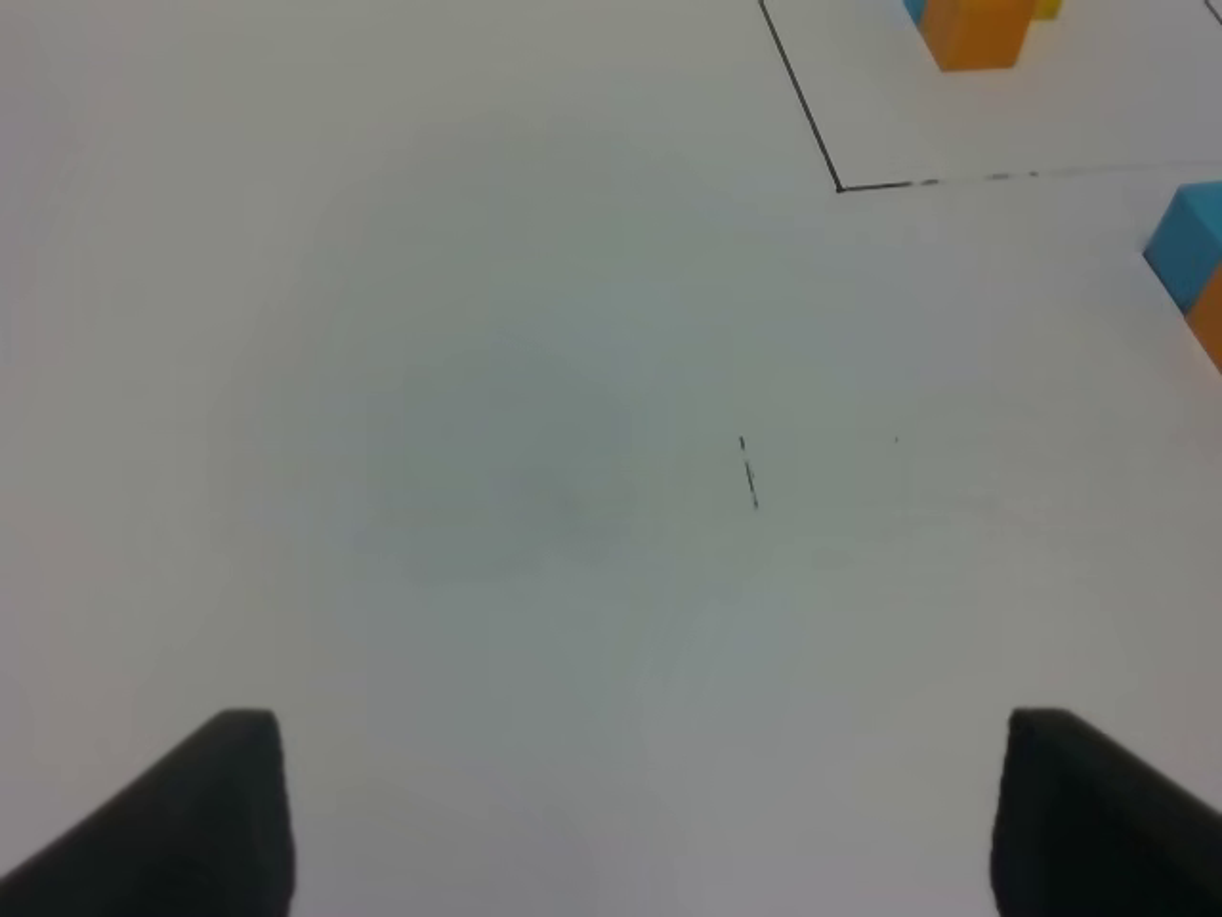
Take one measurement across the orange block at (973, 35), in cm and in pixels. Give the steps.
Actual span ≈ 4.9 cm
Edge pixels: (925, 35), (1024, 35)
Span in pixels = 1024 − 925 = 99 px
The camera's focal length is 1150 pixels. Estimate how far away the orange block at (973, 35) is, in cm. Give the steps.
Distance from the camera = focal length × actual span ÷ span in pixels = 1150 × 4.9 ÷ 99 = 56.9 cm
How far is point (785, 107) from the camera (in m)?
0.570
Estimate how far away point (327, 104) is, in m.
0.556
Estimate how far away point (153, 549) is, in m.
0.408
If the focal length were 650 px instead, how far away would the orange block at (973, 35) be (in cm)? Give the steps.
Distance from the camera = focal length × actual span ÷ span in pixels = 650 × 4.9 ÷ 99 = 32.2 cm
